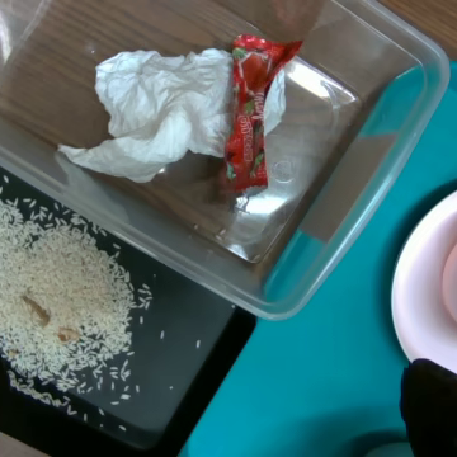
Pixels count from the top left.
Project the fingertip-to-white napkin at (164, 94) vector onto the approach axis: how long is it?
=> Approx. 222 millimetres.
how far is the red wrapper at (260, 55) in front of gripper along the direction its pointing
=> Approx. 254 millimetres.
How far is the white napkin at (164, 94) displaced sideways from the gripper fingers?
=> Left by 29 millimetres.
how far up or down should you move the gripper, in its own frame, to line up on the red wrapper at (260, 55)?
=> Up by 55 millimetres.
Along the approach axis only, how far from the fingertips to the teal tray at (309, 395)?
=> Approx. 184 millimetres.
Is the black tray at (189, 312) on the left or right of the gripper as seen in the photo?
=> Left.
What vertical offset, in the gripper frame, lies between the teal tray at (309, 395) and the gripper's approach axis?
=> Down by 211 millimetres.
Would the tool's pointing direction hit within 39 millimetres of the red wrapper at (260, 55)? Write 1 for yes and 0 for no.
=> 0
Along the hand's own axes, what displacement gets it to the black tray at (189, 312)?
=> Left by 15 millimetres / down by 140 millimetres / forward by 206 millimetres.
